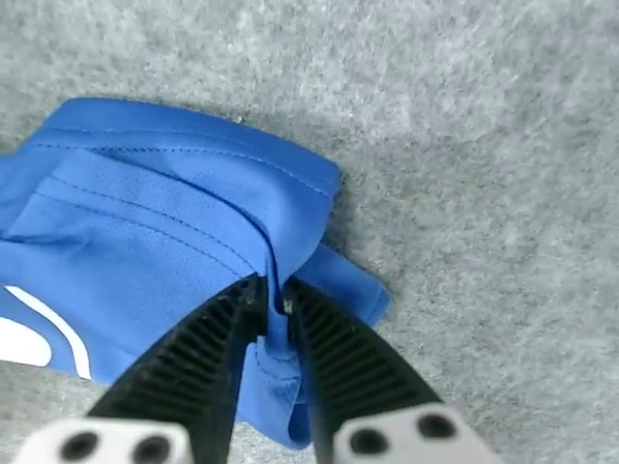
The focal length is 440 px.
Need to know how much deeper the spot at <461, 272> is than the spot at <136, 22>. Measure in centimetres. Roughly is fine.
4

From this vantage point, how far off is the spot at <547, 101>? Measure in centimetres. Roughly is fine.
14

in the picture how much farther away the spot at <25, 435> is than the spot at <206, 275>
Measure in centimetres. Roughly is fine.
10

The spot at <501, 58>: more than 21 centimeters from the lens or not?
No.

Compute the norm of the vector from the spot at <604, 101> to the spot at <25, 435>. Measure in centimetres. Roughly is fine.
31

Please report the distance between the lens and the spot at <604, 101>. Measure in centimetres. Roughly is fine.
14

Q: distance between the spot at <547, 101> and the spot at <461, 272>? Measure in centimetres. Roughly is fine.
7

